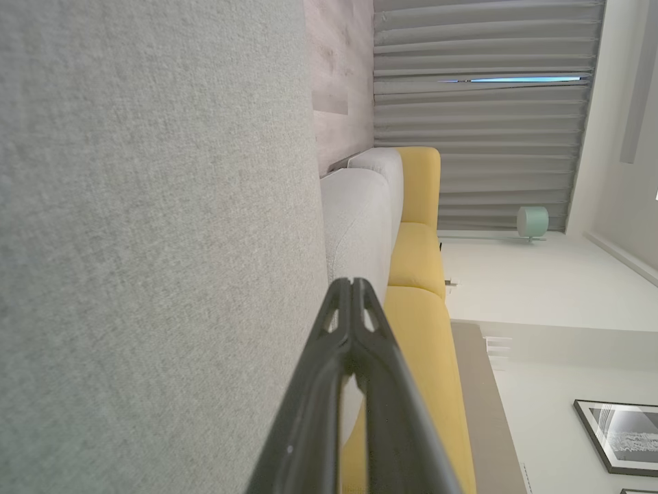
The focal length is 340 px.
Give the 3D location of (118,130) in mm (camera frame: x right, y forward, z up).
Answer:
(-73, 120, 40)

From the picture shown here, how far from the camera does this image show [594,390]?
5.552ft

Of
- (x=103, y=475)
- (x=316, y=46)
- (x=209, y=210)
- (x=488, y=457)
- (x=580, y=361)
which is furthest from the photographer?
(x=580, y=361)

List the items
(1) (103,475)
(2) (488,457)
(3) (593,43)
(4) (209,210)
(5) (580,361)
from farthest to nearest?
(3) (593,43) → (5) (580,361) → (2) (488,457) → (4) (209,210) → (1) (103,475)

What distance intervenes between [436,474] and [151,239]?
0.126m

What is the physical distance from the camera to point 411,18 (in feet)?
10.301

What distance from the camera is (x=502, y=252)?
299.5 cm

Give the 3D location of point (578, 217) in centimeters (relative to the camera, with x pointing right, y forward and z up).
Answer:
(255.9, 328.0, 30.5)

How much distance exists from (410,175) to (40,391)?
287.3 cm

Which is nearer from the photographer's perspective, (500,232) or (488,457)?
(488,457)

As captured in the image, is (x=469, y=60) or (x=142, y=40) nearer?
(x=142, y=40)

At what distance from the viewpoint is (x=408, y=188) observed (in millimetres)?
2807

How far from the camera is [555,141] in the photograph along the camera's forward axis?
10.445 feet

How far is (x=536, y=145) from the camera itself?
3.235m

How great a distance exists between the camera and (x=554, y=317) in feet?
6.318

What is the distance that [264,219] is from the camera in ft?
0.734

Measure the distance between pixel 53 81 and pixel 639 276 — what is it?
11.107ft

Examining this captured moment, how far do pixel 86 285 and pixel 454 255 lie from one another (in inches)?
122.95

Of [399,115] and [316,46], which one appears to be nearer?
[316,46]

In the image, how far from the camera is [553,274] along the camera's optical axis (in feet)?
8.158

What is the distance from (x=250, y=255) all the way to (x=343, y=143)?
2005 mm

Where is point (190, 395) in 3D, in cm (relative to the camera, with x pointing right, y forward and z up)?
(-6.4, 15.6, -6.9)

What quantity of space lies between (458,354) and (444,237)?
6.600 ft
